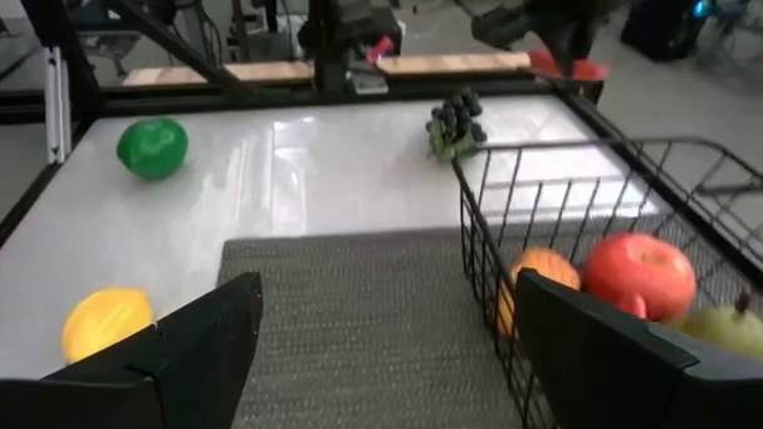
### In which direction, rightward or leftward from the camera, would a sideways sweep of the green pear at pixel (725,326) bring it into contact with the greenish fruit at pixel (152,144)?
leftward

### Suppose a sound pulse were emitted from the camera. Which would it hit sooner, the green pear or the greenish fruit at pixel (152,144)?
the green pear

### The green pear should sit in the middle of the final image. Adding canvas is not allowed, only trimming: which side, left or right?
left

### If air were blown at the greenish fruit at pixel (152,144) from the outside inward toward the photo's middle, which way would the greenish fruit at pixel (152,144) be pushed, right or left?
right

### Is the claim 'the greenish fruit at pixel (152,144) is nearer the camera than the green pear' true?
no

